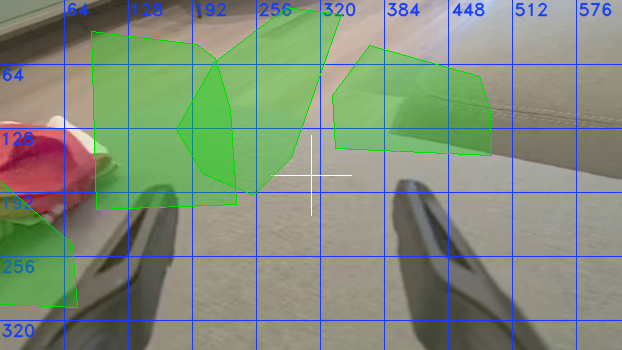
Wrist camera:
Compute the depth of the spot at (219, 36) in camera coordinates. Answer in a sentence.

The spot at (219, 36) sits about 1.99 m away.

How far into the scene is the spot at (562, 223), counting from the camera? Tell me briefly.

Roughly 0.29 m.

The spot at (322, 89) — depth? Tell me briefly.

About 1.44 m.

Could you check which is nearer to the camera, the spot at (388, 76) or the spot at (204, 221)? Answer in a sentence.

The nearer one is the spot at (204, 221).

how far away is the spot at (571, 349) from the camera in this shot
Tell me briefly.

Maybe 0.21 m.

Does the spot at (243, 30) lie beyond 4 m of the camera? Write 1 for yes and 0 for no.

0

